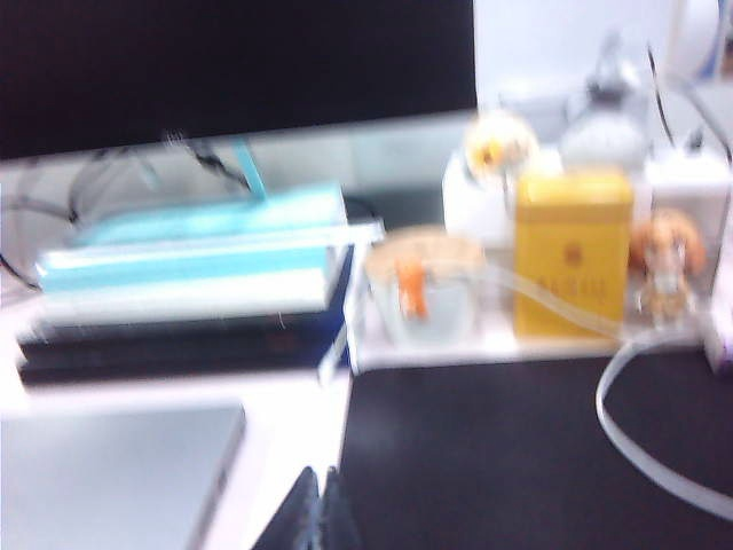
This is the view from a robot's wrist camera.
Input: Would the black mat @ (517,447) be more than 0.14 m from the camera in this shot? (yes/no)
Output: Yes
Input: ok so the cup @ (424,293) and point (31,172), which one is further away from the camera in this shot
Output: Point (31,172)
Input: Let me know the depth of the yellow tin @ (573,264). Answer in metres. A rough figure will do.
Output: 0.41 m
